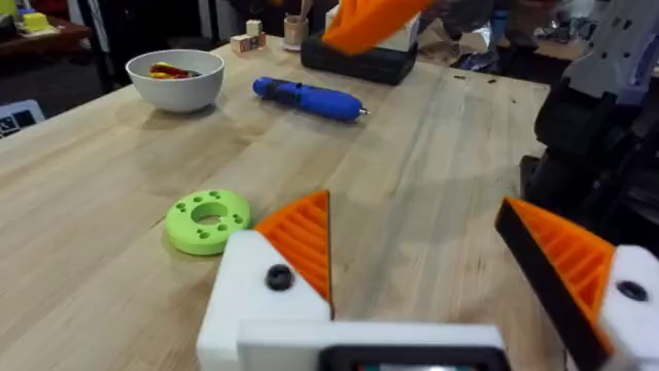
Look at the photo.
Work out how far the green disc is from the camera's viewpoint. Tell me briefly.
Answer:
419 millimetres or so.
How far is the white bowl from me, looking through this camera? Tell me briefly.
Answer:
Its depth is about 574 millimetres.
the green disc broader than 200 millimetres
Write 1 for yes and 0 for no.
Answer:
0
